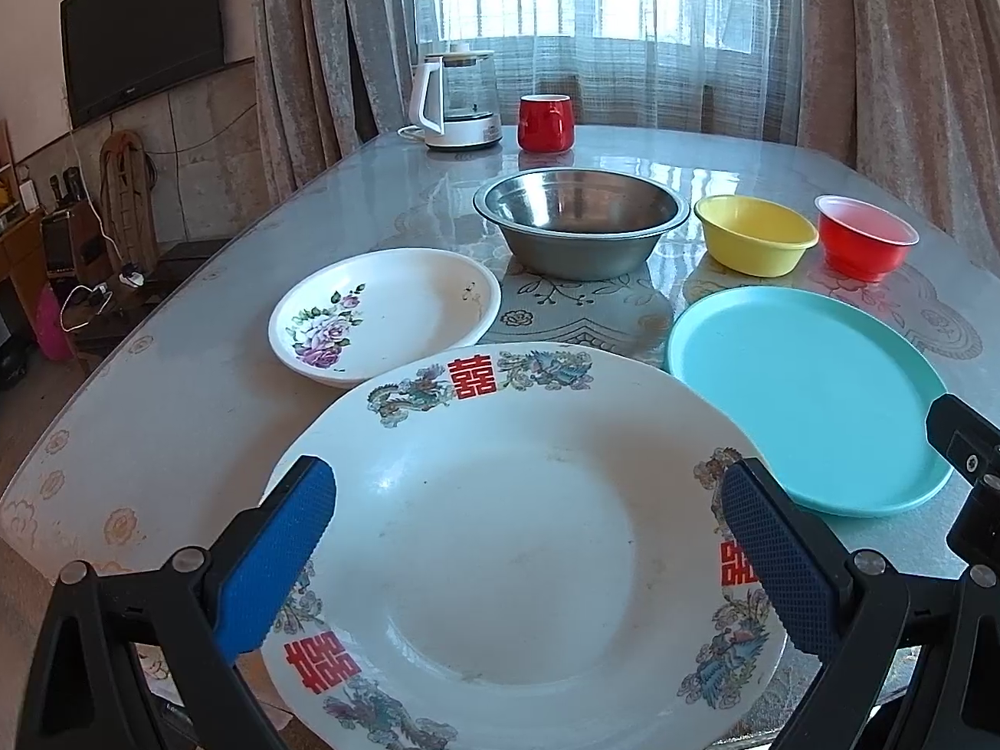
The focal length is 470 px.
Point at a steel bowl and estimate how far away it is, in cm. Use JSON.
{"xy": [581, 220], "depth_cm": 43.8}
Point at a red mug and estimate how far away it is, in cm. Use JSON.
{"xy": [545, 122], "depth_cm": 66.7}
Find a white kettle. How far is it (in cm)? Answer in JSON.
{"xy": [455, 109], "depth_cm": 72.4}
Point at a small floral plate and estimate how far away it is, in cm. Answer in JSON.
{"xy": [386, 316], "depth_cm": 31.6}
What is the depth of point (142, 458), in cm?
20.4
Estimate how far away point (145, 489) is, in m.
0.186
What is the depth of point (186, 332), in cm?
31.5
